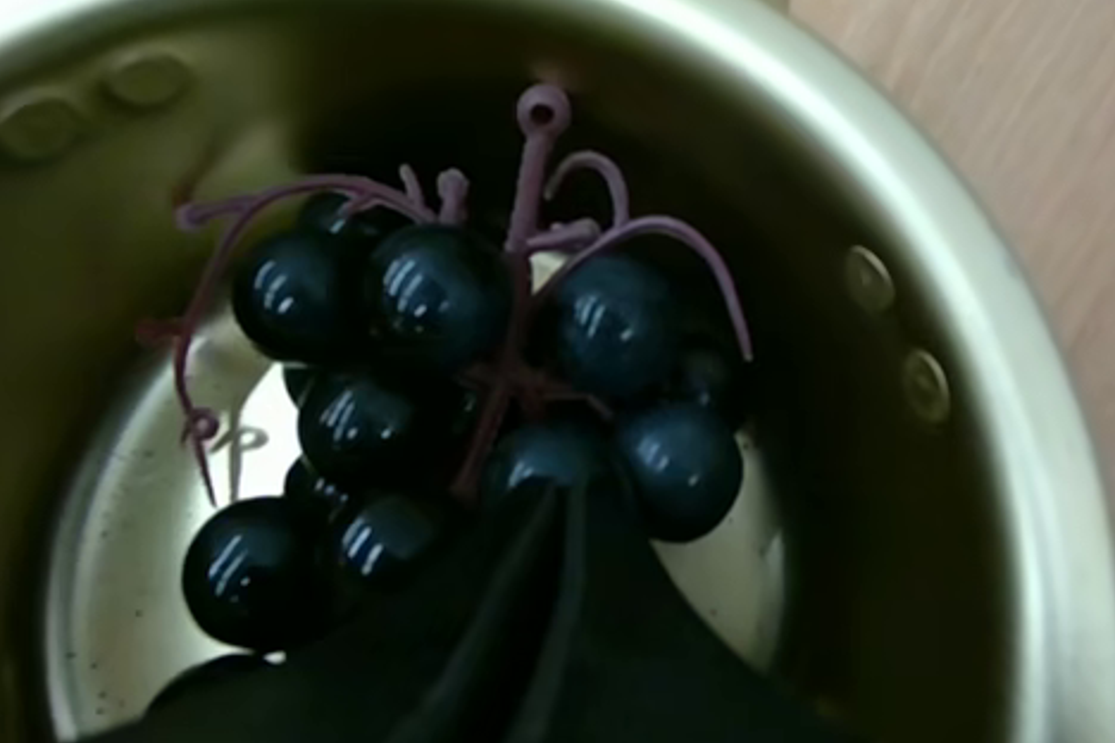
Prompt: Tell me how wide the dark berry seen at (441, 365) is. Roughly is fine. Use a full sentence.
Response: The breadth of the dark berry seen at (441, 365) is about 2 cm.

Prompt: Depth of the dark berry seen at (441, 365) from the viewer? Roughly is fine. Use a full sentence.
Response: The dark berry seen at (441, 365) sits 13 cm from the camera.

